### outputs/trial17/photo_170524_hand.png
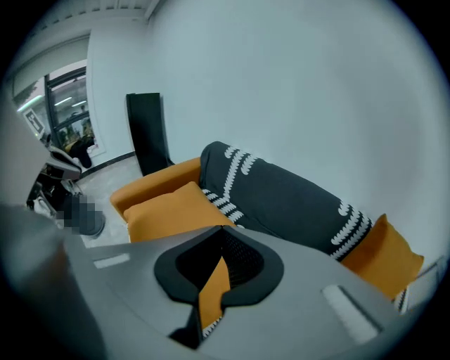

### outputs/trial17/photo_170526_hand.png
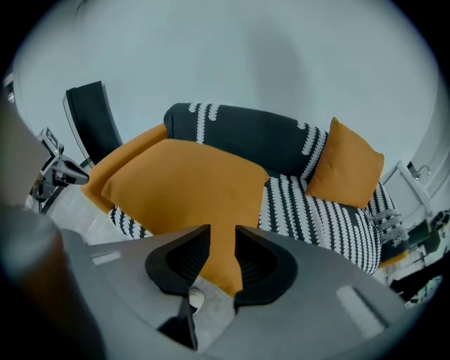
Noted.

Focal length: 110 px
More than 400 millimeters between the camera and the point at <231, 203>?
Nope
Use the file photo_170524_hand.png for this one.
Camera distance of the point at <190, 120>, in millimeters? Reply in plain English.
Depth: 773 millimeters.
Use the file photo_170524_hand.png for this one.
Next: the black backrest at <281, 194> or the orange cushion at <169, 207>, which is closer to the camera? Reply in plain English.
The orange cushion is the nearer one.
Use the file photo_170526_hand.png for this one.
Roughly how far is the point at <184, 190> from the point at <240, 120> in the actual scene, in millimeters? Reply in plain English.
Around 432 millimeters, point to point.
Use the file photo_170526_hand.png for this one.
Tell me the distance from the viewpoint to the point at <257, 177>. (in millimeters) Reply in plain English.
337 millimeters.
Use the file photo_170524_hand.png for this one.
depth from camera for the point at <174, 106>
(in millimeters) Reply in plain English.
Depth: 855 millimeters.
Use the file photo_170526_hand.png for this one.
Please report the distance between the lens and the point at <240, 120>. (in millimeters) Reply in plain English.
Its depth is about 487 millimeters.
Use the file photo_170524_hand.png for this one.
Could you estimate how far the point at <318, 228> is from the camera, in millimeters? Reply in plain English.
345 millimeters.
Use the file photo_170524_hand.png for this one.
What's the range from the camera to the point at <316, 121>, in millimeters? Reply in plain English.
300 millimeters.
